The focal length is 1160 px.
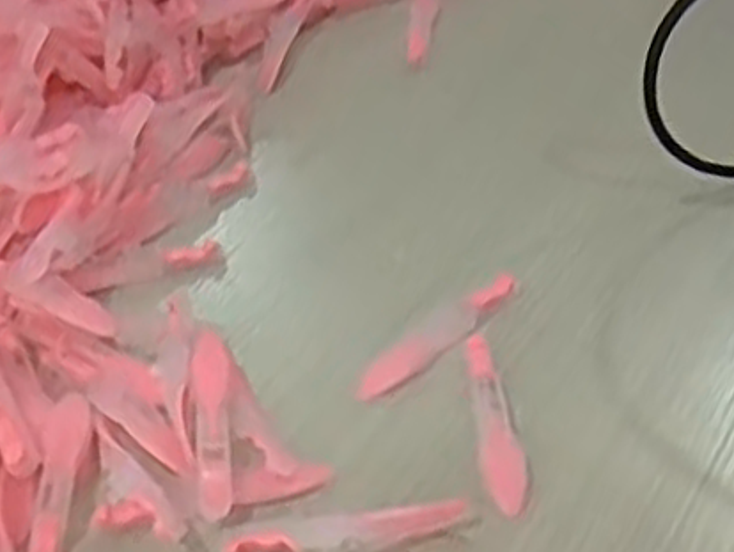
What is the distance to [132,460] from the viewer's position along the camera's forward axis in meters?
0.393

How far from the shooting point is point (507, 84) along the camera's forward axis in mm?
606

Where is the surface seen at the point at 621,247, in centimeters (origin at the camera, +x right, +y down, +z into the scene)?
(10.5, -1.2, 47.6)

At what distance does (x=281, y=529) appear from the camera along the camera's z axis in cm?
36.9

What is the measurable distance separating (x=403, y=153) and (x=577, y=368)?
0.620 ft

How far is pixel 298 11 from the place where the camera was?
65.2 cm

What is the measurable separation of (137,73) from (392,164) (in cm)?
13.6

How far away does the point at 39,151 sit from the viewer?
0.528 meters

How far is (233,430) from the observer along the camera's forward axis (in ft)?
1.322

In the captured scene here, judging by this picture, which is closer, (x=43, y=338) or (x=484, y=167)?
(x=43, y=338)

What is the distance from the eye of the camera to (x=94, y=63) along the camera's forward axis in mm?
565

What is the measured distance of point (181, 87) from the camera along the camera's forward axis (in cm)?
58.4

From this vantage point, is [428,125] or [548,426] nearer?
[548,426]

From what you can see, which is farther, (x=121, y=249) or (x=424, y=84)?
(x=424, y=84)

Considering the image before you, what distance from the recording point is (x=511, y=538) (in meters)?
0.367

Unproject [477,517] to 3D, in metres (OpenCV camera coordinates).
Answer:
(0.036, 0.078, 0.372)

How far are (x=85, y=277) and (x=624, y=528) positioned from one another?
245mm

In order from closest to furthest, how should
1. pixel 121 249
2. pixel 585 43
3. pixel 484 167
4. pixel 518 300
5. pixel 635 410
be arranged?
1. pixel 635 410
2. pixel 518 300
3. pixel 121 249
4. pixel 484 167
5. pixel 585 43

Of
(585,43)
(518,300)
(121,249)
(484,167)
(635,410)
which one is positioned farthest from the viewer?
(585,43)

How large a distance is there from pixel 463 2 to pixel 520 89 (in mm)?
73

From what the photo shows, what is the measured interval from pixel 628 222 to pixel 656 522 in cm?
16.1

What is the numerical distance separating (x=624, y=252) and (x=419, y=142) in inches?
5.63

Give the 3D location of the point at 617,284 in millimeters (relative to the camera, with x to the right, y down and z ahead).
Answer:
(100, 3, 457)
